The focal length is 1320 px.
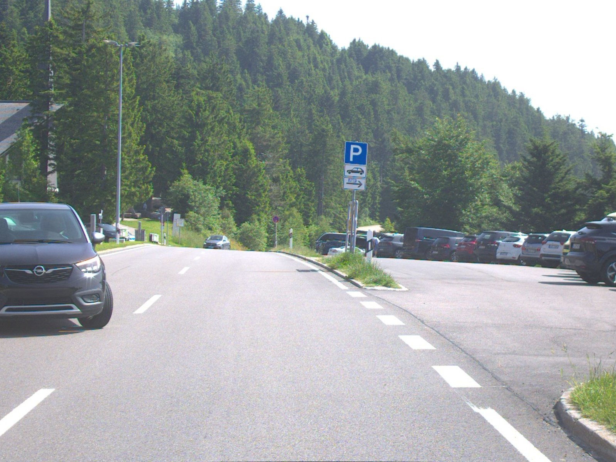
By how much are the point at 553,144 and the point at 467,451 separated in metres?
71.5

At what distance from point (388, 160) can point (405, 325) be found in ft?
56.7

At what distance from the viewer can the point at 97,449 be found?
27.5 feet

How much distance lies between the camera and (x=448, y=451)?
829 centimetres

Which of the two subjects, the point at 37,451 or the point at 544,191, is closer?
the point at 37,451

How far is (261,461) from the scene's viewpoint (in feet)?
26.2

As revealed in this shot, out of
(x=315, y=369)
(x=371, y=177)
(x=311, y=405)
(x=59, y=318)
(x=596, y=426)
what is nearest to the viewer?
(x=596, y=426)

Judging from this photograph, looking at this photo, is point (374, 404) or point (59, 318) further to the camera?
point (59, 318)

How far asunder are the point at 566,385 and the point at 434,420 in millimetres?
2350

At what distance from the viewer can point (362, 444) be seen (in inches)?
335

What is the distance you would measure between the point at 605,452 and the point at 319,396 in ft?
10.1

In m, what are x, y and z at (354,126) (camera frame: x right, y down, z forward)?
(1.22, -2.71, 34.50)

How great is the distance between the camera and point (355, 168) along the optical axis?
34118mm

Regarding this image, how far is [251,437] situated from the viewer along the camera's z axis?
883cm

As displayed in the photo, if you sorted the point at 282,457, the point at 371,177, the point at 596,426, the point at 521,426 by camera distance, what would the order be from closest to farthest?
the point at 282,457 < the point at 596,426 < the point at 521,426 < the point at 371,177

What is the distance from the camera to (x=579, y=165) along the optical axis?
256 ft

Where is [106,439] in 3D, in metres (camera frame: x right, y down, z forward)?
(-1.33, 1.37, 8.74)

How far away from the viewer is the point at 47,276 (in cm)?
1565

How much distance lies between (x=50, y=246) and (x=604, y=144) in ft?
215

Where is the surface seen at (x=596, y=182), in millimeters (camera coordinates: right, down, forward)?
(17082, -2850, 77996)

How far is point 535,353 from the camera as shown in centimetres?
1419

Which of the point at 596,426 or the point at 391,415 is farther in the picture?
the point at 391,415

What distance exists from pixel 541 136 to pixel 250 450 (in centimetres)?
7165
